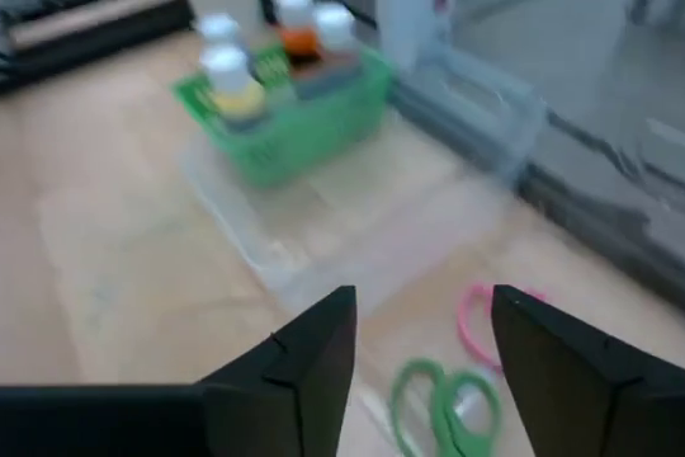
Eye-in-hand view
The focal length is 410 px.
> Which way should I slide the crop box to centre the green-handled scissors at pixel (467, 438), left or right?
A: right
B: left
A
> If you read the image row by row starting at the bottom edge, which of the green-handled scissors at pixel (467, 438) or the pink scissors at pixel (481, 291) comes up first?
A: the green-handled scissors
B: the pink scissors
A
